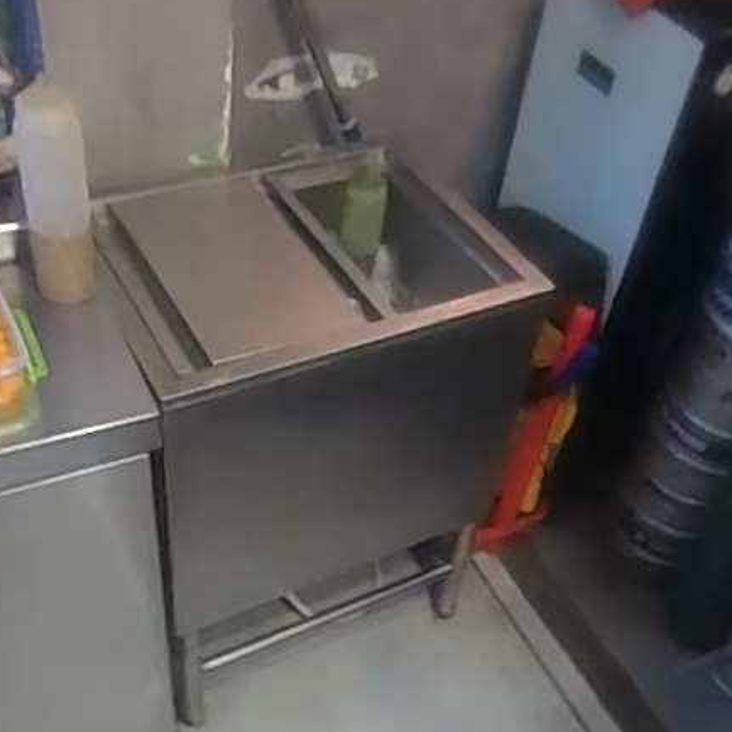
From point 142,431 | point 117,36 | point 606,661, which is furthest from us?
point 606,661

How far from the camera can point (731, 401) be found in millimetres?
1989

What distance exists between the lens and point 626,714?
7.058 ft

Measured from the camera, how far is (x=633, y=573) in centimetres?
220.9

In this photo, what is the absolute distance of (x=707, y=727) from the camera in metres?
2.053

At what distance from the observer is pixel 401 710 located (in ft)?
6.347

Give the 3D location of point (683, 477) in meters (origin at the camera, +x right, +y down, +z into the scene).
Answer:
(0.700, 0.248, 2.124)

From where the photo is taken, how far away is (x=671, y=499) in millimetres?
2152

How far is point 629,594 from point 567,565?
0.518 feet

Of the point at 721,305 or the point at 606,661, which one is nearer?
the point at 721,305

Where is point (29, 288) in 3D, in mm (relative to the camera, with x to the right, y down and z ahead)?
(-436, -98, 1280)

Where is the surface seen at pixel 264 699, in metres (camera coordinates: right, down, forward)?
(-0.207, 0.683, 1.949)

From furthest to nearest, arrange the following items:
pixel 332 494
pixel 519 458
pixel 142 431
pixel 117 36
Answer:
pixel 519 458 > pixel 332 494 > pixel 117 36 > pixel 142 431

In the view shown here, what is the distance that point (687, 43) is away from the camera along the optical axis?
1.761 m

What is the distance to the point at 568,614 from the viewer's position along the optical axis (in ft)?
7.420

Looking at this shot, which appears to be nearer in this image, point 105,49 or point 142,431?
point 142,431

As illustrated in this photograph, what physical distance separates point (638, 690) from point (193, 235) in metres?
1.405

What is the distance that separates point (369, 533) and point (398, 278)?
492mm

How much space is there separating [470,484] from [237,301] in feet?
1.787

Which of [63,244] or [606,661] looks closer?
[63,244]

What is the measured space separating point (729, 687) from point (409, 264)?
3.753ft

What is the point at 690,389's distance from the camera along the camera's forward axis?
2.035 metres

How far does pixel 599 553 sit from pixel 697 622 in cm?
26.4
